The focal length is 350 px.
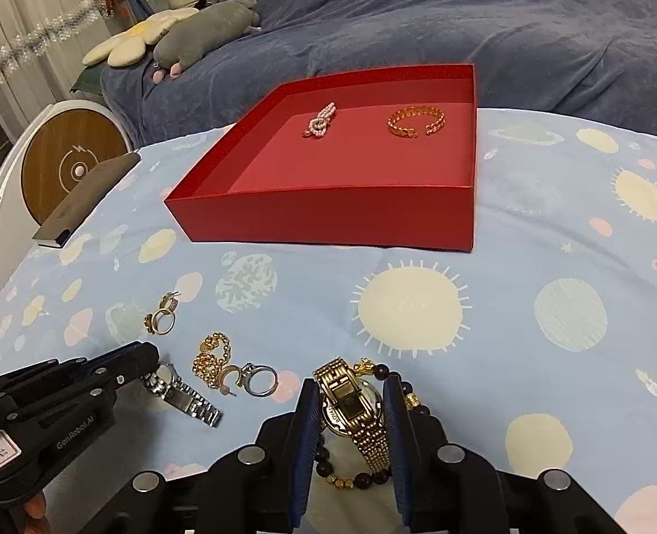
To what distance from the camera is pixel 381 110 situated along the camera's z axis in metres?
0.379

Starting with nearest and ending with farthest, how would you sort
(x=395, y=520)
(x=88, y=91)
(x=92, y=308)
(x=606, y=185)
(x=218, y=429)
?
(x=395, y=520), (x=218, y=429), (x=606, y=185), (x=92, y=308), (x=88, y=91)

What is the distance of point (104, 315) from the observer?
0.277m

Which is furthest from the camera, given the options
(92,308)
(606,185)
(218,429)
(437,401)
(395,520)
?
(92,308)

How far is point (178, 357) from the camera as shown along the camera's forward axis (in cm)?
22.0

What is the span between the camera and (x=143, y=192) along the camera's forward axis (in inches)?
16.72

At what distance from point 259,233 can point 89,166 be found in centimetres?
111.2

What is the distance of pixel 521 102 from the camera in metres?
0.619

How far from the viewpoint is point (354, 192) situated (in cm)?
20.5

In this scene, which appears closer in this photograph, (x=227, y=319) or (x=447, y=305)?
(x=447, y=305)

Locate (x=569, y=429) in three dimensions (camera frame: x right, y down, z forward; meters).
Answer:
(0.114, 0.075, 0.125)

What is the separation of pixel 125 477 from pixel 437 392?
7.77 inches

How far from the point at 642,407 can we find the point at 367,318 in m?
0.165

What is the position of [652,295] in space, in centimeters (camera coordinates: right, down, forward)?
(20.0, 1.2, 14.9)

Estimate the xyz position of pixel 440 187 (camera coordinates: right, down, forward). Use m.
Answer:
(0.060, -0.044, 0.182)

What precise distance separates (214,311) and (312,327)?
79 mm

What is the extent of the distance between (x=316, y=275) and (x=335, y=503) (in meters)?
0.142

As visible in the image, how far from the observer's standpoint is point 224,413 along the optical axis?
0.183m

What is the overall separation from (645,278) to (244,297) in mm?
273

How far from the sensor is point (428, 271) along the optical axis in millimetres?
211

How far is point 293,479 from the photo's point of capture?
0.228 feet

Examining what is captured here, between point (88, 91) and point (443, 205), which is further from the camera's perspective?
point (88, 91)

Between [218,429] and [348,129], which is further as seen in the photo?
[348,129]
